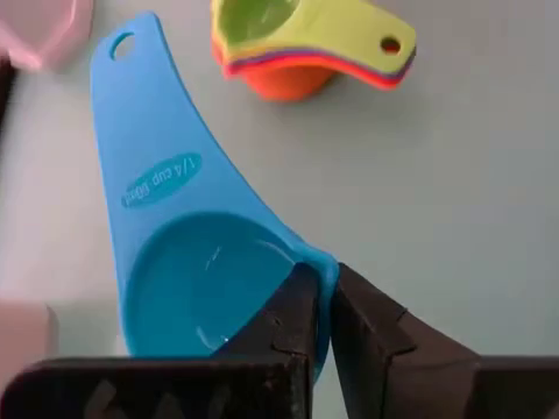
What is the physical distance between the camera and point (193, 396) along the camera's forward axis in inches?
1.41

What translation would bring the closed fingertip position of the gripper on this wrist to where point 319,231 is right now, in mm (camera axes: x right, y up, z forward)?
(14, 6, 137)

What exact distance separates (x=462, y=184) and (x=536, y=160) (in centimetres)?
3.8

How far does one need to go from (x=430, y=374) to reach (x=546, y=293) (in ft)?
0.586

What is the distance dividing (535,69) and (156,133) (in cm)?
21.0

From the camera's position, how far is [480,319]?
0.191 m

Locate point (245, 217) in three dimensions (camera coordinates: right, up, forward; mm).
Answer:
(-10, -2, 108)

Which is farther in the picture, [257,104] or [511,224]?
[257,104]

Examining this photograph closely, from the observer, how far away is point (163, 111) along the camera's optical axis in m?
0.140

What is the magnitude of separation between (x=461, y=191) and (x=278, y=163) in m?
0.124

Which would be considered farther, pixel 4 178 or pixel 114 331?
pixel 4 178

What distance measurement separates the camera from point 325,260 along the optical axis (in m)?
0.099

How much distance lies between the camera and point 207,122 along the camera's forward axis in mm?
318

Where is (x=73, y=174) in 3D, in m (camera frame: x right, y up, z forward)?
(-0.210, 0.036, 0.388)

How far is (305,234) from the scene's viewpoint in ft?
0.820

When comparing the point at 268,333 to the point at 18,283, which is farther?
the point at 18,283

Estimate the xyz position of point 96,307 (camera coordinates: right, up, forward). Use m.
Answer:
(-0.157, -0.084, 0.323)

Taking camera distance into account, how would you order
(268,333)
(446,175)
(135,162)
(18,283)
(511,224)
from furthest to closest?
(18,283) → (446,175) → (511,224) → (135,162) → (268,333)

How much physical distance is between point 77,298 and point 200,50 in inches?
9.84

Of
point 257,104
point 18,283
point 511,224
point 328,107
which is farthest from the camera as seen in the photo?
point 18,283

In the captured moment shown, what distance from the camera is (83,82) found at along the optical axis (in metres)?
0.427

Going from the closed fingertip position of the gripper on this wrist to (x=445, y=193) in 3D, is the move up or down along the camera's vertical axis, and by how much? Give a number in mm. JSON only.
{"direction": "up", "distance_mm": 29}

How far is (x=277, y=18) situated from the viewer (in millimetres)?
239

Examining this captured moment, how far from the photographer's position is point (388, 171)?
9.24 inches

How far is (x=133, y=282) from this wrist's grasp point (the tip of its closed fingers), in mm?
57

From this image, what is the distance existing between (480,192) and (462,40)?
10.1cm

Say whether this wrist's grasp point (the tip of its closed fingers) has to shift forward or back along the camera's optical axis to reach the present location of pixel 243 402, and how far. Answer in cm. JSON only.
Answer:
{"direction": "back", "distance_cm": 7.3}
